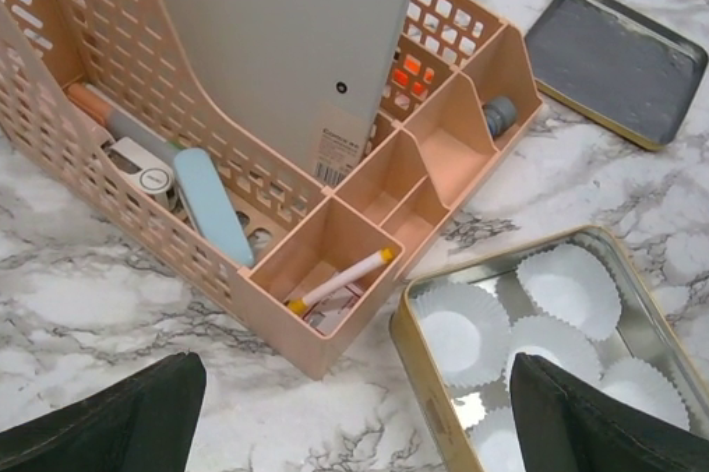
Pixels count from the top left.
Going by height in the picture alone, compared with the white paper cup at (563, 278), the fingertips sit lower.
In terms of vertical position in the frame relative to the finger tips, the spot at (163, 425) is further down.
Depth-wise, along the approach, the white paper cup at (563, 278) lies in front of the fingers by 22.4 centimeters.
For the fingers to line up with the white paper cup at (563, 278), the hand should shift 16.0 centimeters right.
